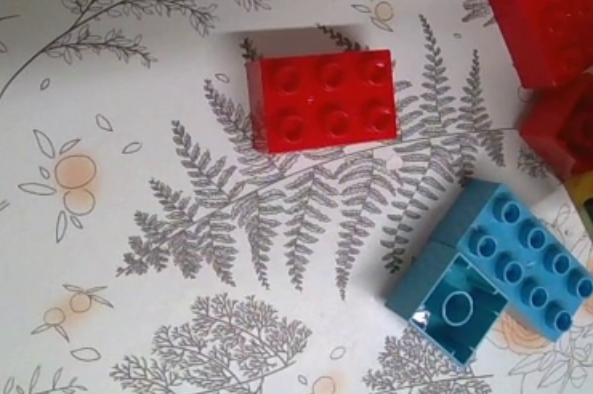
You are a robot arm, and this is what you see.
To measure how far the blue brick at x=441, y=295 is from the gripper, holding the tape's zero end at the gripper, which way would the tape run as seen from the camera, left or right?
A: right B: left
A
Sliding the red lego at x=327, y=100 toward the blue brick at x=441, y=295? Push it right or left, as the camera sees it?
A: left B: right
B
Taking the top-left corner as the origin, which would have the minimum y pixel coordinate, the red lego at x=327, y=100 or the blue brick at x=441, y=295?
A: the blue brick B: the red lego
B
